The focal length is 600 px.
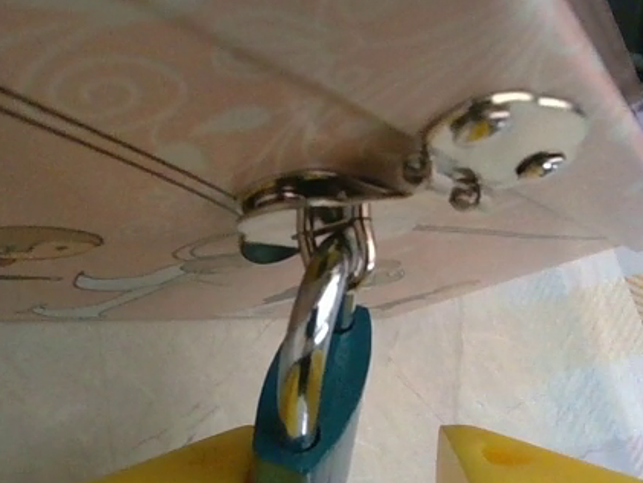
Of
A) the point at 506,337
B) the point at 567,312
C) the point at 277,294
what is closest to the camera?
the point at 277,294

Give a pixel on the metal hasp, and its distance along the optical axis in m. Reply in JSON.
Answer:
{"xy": [327, 190], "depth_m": 0.067}

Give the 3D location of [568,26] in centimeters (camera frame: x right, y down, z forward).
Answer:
(2.2, -1.9, 5.3)

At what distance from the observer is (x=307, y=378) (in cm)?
6.8

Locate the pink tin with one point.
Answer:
[177,46]

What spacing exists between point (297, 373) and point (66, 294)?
0.125ft

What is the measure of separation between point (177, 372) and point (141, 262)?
0.037m

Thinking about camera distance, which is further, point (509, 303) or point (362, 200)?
point (509, 303)

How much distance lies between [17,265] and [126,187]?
0.022 metres

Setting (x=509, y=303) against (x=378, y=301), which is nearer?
(x=378, y=301)

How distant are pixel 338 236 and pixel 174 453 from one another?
0.037 metres

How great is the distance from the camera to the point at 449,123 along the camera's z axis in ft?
0.200

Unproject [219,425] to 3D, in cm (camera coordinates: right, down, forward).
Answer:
(-1.9, 3.5, 11.5)

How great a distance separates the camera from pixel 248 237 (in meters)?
0.074

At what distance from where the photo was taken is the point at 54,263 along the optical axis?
0.074 meters

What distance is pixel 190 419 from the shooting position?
0.362 feet

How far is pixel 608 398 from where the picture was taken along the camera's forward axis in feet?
1.223

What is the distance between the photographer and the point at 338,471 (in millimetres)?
83

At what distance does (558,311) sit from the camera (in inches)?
13.56

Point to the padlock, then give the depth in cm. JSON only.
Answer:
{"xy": [313, 434], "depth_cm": 7.1}
